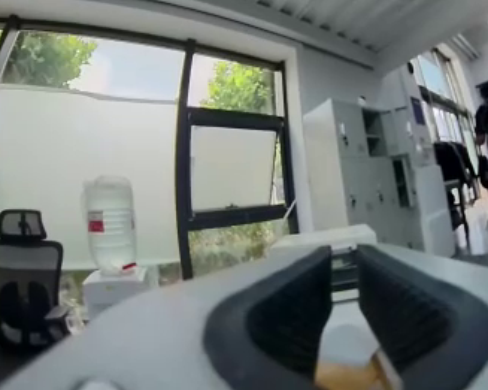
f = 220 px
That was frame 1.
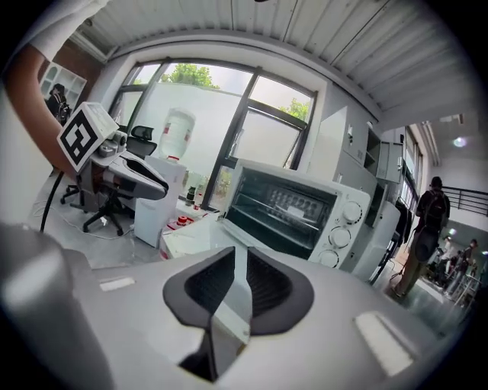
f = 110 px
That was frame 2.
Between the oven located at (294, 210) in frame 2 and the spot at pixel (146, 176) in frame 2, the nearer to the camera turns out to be the spot at pixel (146, 176) in frame 2.
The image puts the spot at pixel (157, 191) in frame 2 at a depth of 0.15 metres.
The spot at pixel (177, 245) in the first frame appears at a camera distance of 1.70 metres.
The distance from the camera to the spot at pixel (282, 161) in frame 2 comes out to 1.50 metres.
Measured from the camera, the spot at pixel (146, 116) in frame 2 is 1.29 metres away.
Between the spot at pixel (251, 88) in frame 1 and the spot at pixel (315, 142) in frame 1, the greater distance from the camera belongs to the spot at pixel (251, 88) in frame 1.
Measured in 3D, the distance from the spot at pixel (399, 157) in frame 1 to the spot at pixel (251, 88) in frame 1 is 1.49 metres.
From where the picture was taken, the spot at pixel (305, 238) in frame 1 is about 0.97 metres away.
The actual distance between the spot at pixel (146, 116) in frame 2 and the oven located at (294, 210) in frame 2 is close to 2.25 metres.
